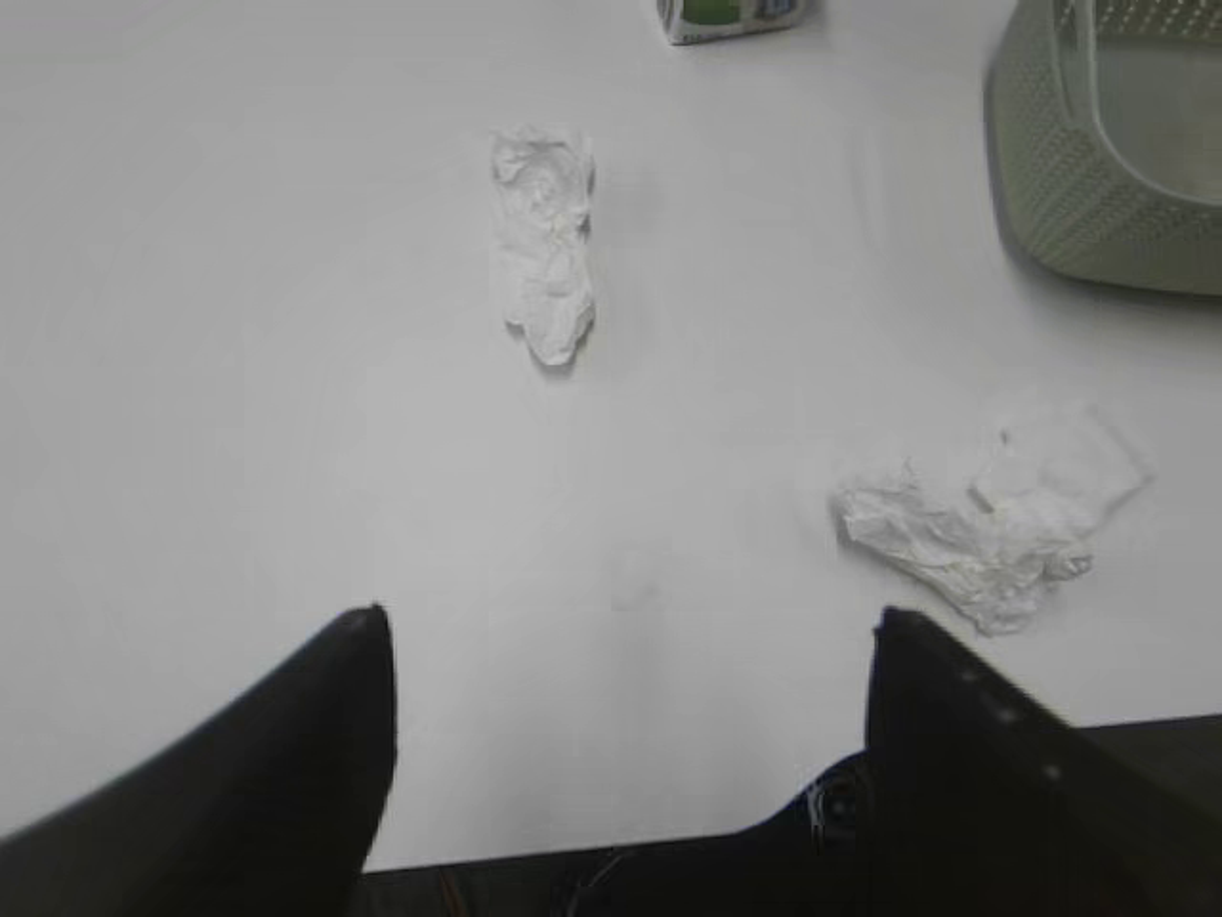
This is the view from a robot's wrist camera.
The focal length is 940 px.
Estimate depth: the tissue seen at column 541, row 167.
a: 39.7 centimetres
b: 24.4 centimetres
a
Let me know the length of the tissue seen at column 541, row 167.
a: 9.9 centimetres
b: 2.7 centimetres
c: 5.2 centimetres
a
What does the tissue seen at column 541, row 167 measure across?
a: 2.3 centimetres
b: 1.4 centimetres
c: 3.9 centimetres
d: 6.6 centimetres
c
